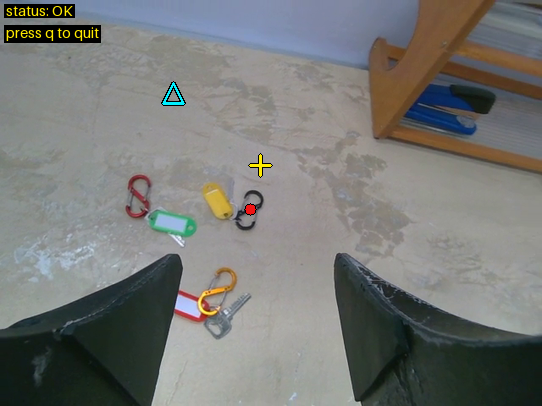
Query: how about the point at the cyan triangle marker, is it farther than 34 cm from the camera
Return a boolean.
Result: True
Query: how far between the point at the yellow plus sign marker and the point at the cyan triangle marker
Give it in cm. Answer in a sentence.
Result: The point at the yellow plus sign marker and the point at the cyan triangle marker are 15.2 cm apart.
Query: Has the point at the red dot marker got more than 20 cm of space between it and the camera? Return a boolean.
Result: True
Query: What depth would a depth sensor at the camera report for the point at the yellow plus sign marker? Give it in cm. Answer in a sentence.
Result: Along the camera's viewing axis, the point at the yellow plus sign marker is 40.7 cm out.
